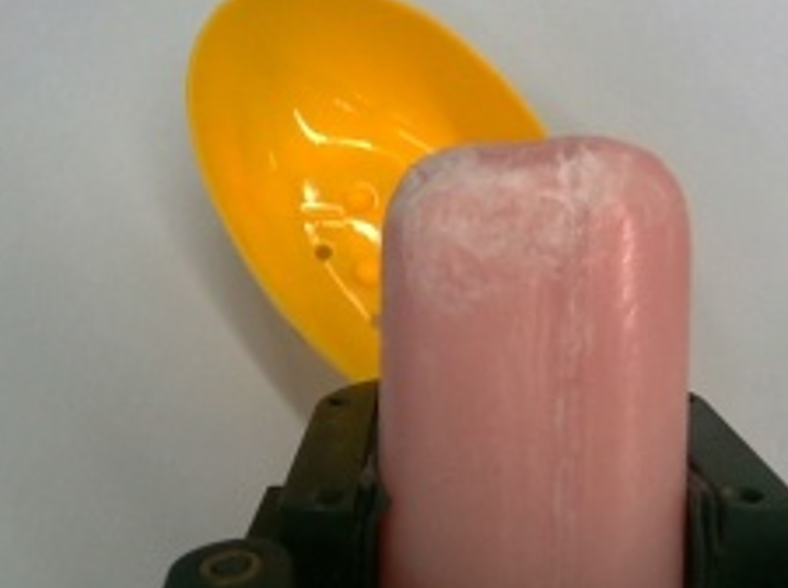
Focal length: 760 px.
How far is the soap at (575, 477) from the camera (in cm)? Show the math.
Physical size ≈ 3.0 cm
Edges: (382, 476), (683, 479)
Size in the image = √((683 - 382)² + (479 - 476)²) = 301 px
Depth = focal length · physical size / size in the image = 760 · 3.0 / 301 = 7.6 cm
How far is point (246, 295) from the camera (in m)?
0.221
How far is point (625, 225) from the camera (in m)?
0.071
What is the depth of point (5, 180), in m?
0.227
